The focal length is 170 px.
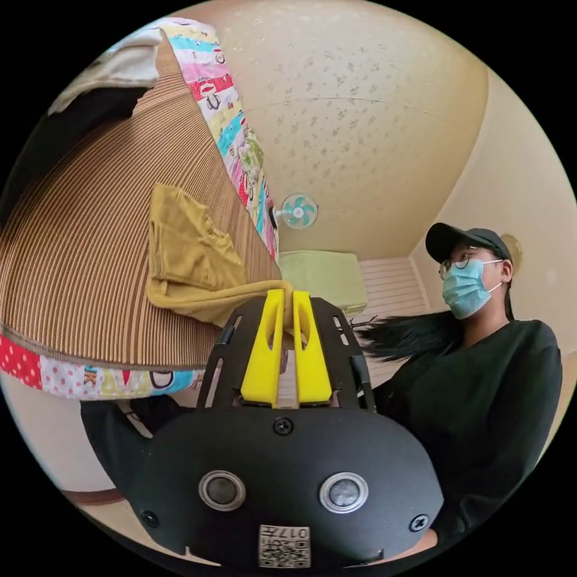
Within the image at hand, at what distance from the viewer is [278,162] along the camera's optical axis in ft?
4.658

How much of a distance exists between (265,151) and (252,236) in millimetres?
990

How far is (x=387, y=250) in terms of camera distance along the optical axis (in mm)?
2970

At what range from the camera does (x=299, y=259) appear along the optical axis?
281.9 cm

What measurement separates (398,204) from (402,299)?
181.5 cm

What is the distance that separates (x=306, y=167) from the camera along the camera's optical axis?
4.913ft

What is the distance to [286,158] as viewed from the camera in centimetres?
138.2

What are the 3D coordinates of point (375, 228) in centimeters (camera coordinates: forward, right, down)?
(241.7, 135.2, -105.5)

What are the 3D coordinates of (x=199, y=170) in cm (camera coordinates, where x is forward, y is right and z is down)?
(51.2, -36.7, -49.6)

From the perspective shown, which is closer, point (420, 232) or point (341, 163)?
point (341, 163)

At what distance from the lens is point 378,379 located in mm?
2495

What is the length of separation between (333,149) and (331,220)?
105.2cm

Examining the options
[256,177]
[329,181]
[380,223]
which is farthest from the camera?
[380,223]

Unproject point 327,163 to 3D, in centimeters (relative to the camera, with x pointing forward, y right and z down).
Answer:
(144.6, 37.8, -137.6)

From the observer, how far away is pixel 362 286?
2760 millimetres

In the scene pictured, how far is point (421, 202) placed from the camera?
1.830 m

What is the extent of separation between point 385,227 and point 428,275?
137.3 cm

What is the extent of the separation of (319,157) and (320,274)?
176.0 centimetres

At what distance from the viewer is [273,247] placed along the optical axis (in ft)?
5.596

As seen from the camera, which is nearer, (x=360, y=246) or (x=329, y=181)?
(x=329, y=181)

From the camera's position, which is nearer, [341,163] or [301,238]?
[341,163]

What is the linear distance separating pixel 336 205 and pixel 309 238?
70.8cm

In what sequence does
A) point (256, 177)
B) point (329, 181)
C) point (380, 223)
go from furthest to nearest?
1. point (380, 223)
2. point (329, 181)
3. point (256, 177)
